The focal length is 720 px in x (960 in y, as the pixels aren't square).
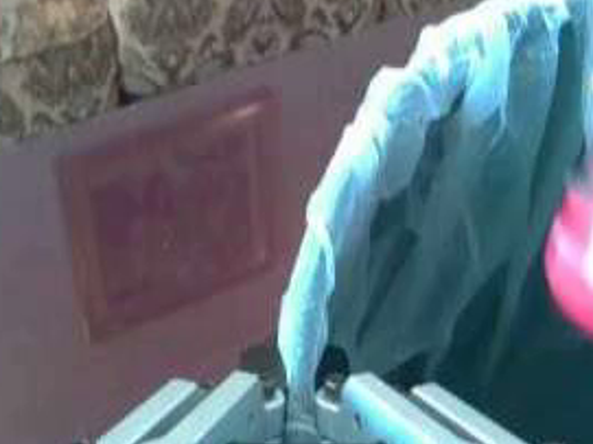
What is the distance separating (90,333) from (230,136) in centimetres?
27.5

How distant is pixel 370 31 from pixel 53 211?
472 millimetres

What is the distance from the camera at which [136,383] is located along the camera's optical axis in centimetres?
61.2

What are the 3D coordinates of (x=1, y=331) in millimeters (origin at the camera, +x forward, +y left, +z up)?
(652, 274, -75)

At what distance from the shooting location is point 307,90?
0.909 m

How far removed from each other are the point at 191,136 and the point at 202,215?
0.407 ft

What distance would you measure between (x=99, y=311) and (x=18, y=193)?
19.7cm

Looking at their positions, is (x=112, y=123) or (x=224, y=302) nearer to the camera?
(x=224, y=302)

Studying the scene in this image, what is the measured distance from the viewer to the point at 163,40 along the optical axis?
4.115ft

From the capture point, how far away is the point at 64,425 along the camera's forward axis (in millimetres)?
584

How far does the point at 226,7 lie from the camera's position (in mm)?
1281

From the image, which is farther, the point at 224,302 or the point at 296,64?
the point at 296,64

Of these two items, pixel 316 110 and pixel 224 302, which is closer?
pixel 224 302

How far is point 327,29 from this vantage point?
4.568ft

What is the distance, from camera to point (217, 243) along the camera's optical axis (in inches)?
28.55

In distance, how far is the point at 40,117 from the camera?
1200 mm

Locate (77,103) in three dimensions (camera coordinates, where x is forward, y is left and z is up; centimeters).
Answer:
(122.0, 38.6, 15.7)

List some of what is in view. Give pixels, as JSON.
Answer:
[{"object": "white bag liner", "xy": [423, 187]}]
